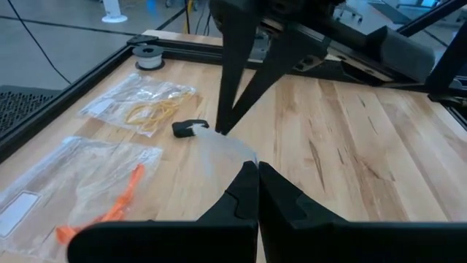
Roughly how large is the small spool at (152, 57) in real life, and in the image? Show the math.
Actual size ~ 5.2 cm
Opposite edges: (137, 59), (161, 56)
Apparent size = sqrt((161 - 137)**2 + (59 - 56)**2) = 24 px
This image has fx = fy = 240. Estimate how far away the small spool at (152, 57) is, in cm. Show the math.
Distance from the camera = focal length * actual size / apparent size = 240 * 5.2 / 24 = 52.0 cm
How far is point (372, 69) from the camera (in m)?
0.150
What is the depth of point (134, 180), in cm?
29.7
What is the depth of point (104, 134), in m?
0.364
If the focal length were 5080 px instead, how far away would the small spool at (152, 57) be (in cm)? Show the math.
Distance from the camera = focal length * actual size / apparent size = 5080 * 5.2 / 24 = 1100.7 cm
